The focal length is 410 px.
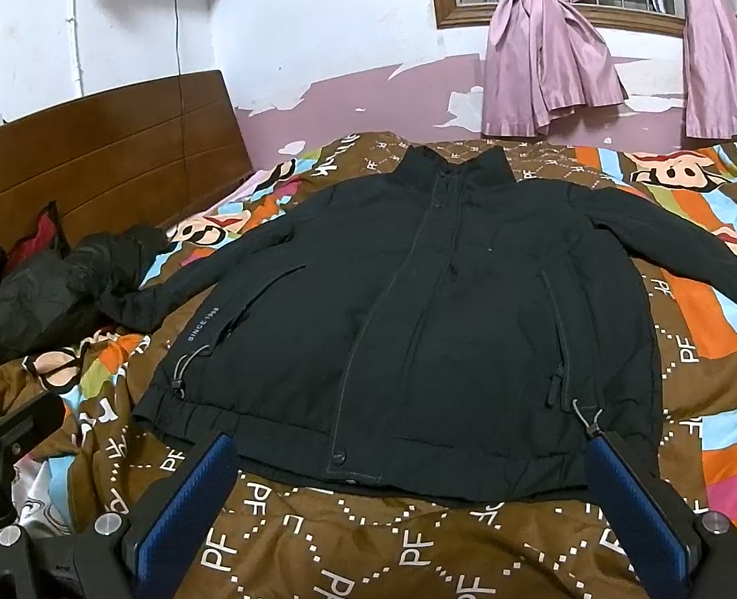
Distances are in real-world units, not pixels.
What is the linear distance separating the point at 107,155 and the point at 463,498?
120.1cm

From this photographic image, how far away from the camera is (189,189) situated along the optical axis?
4.220 ft

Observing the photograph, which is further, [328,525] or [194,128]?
[194,128]

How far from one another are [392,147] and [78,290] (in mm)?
918

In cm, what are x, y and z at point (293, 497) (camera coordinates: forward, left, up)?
(27.8, 5.9, -14.5)

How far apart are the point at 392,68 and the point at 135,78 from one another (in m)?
0.901

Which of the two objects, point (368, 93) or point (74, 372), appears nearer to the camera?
point (74, 372)

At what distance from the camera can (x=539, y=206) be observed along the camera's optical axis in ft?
1.893

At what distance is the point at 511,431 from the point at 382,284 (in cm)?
19.5

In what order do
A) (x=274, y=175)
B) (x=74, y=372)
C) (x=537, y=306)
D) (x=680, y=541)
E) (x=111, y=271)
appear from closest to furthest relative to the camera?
1. (x=680, y=541)
2. (x=537, y=306)
3. (x=74, y=372)
4. (x=111, y=271)
5. (x=274, y=175)

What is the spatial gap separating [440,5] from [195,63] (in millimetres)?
932

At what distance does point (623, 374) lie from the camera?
306 millimetres

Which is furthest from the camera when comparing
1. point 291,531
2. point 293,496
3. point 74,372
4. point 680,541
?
point 74,372

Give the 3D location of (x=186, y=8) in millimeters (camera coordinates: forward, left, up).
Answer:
(1205, 744, 1132)

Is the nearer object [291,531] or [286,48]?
[291,531]

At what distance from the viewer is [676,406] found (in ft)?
1.015

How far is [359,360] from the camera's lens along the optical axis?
1.107ft

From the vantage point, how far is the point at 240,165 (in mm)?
1555

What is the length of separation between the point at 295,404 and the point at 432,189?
20.96 inches

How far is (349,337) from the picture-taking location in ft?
1.197

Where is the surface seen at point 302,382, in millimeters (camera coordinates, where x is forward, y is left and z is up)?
(337, 55, -68)

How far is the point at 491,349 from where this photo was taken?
33.8 centimetres

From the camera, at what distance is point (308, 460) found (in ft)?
0.977
